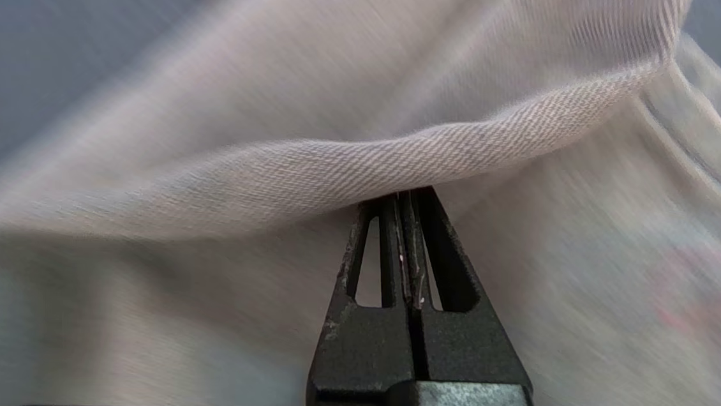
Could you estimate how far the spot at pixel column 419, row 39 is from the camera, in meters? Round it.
Roughly 0.15m from the viewpoint.
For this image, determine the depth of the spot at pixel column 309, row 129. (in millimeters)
Close to 155mm.
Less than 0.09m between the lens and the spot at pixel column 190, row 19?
no
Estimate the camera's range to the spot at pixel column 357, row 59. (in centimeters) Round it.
Roughly 16cm.
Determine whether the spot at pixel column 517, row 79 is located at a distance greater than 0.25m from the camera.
no
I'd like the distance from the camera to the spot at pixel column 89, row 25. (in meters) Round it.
0.18m or so.
